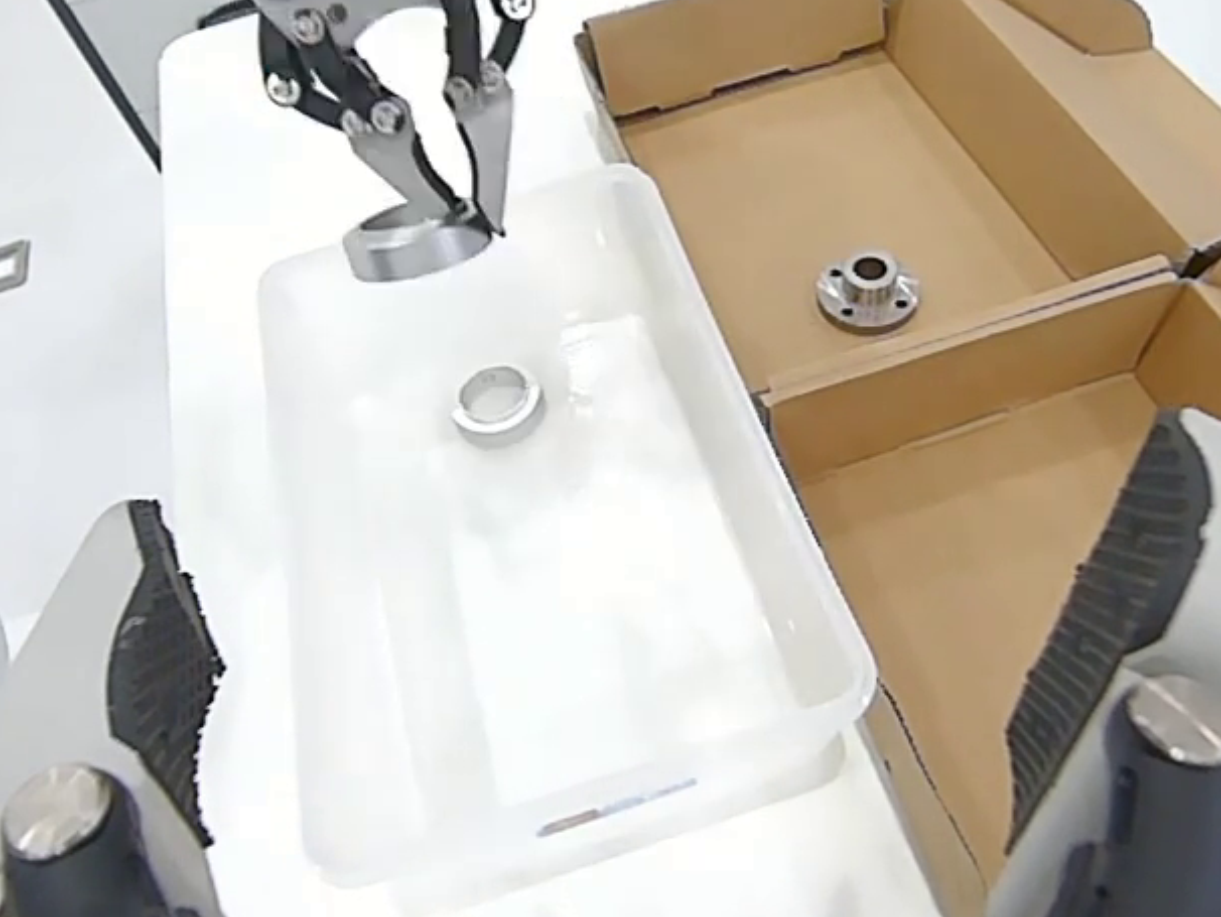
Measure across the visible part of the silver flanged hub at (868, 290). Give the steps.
Actual size: about 5.5 cm
Opposite edges: (817, 290), (917, 290)
Size in pixels = 917 - 817 = 100 px
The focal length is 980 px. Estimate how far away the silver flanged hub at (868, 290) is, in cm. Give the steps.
Distance from the camera = focal length * actual size / size in pixels = 980 * 5.5 / 100 = 53.9 cm
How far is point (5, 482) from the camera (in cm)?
133.0
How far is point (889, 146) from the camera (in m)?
0.619
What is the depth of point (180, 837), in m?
0.083
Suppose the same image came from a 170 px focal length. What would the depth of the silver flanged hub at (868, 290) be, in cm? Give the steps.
Distance from the camera = focal length * actual size / size in pixels = 170 * 5.5 / 100 = 9.3 cm
